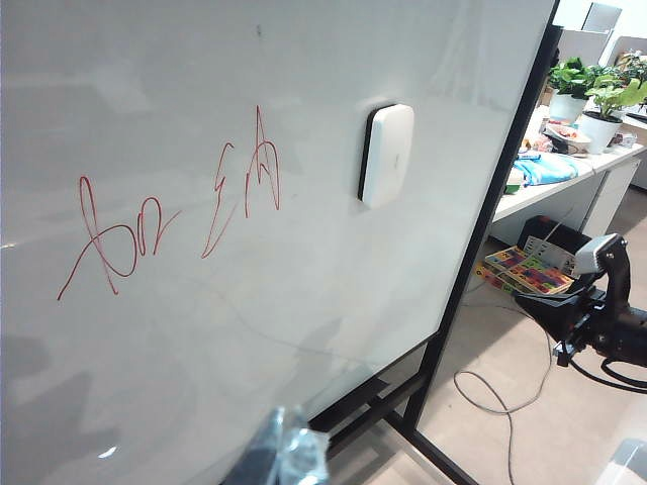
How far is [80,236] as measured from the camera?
369mm

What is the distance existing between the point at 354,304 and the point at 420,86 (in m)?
0.349

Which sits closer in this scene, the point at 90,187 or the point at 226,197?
the point at 90,187

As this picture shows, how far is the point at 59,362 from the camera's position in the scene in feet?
1.331

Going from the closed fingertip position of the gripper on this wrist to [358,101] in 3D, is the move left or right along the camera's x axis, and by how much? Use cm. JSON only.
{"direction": "right", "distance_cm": 4.0}

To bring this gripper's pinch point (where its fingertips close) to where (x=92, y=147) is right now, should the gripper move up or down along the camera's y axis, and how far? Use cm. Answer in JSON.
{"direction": "up", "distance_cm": 11.0}

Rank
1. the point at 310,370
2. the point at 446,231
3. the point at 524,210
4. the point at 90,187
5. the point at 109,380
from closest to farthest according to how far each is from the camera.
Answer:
the point at 90,187
the point at 109,380
the point at 310,370
the point at 446,231
the point at 524,210

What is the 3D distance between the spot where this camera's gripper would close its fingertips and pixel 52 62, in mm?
315

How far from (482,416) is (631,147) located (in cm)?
130.3

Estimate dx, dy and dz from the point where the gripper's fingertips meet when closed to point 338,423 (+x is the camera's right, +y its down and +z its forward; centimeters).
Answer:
(2.1, 30.8, 78.7)

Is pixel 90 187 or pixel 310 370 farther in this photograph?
pixel 310 370

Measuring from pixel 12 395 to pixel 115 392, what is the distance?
0.320 feet

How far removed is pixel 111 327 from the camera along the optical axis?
0.430 meters

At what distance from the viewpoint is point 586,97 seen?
6.644ft

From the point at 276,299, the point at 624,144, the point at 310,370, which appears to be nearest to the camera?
the point at 276,299

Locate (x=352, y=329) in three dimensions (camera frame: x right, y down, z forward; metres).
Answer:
(0.035, 0.149, 0.791)

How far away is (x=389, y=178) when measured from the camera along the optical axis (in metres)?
0.626

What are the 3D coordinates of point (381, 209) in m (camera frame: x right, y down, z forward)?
(0.074, -0.051, 0.681)

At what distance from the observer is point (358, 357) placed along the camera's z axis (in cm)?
86.0

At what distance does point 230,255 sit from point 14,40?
0.270 metres

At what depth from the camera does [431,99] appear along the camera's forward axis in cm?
64.0

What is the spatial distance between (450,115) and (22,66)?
22.01 inches

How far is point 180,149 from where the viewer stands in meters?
0.397

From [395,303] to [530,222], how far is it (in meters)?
2.017

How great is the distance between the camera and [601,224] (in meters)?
2.470

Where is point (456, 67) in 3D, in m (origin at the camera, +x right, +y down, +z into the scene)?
(0.175, -0.249, 0.649)

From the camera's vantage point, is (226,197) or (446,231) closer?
(226,197)
